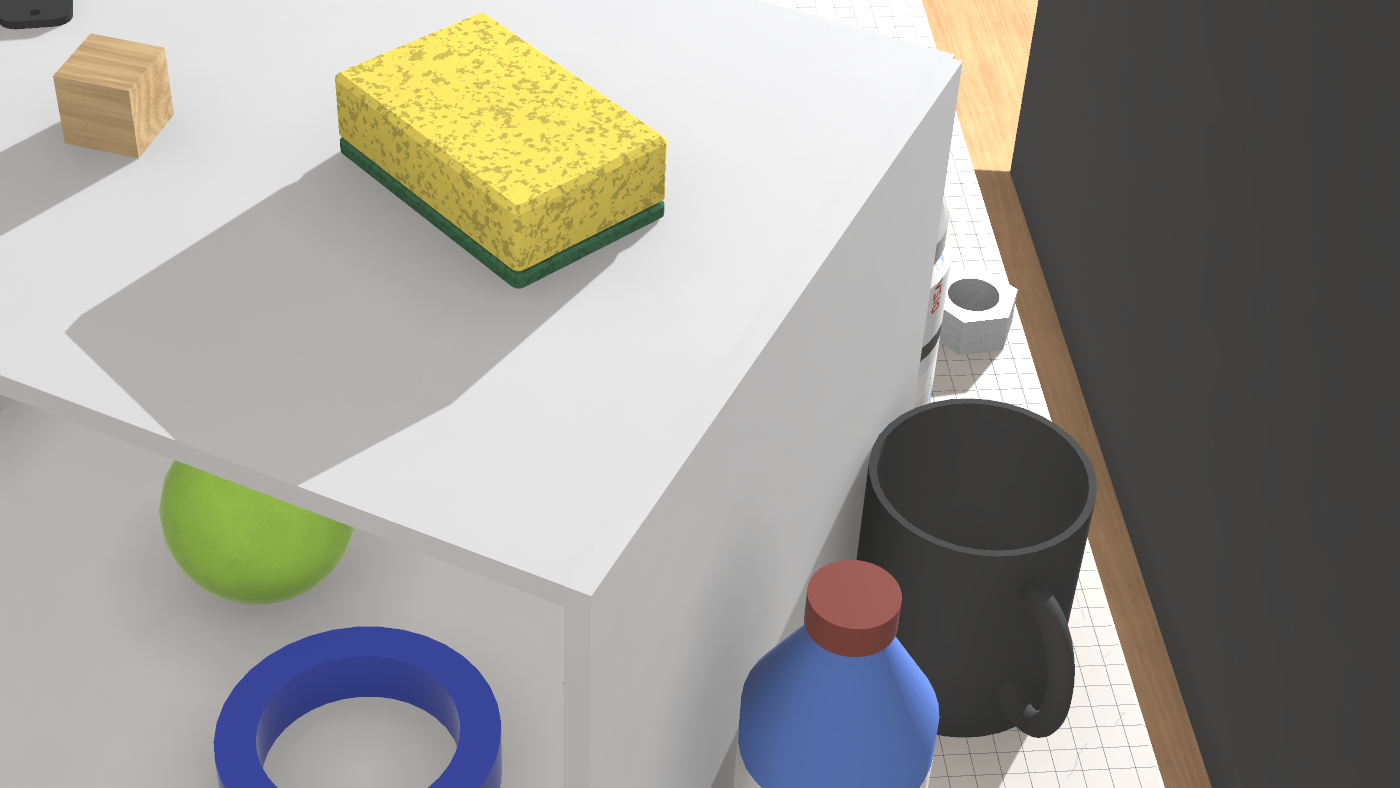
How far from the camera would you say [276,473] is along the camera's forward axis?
2.108ft

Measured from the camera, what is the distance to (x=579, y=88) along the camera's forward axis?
2.417 feet

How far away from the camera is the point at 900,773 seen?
729 mm

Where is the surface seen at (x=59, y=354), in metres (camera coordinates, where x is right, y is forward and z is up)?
(-0.192, 0.677, 0.012)

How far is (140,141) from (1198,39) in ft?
3.690

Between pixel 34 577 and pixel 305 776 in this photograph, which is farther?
pixel 34 577

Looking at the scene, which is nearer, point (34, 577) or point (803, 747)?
point (803, 747)

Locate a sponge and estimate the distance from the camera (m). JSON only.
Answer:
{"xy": [501, 148], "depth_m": 0.710}

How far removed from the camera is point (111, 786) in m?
0.856

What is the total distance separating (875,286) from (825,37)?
0.096 metres

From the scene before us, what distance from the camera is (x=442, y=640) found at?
918mm

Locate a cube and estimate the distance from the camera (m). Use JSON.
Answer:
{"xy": [114, 95], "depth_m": 0.737}

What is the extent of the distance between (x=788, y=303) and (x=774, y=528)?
100 mm

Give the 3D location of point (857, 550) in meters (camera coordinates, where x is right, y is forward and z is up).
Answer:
(0.064, 0.914, -0.063)

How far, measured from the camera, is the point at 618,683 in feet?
2.169

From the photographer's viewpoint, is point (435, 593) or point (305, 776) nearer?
point (305, 776)

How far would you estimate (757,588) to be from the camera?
2.558 feet

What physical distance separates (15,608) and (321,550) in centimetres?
13.3

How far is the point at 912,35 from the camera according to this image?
128.7cm
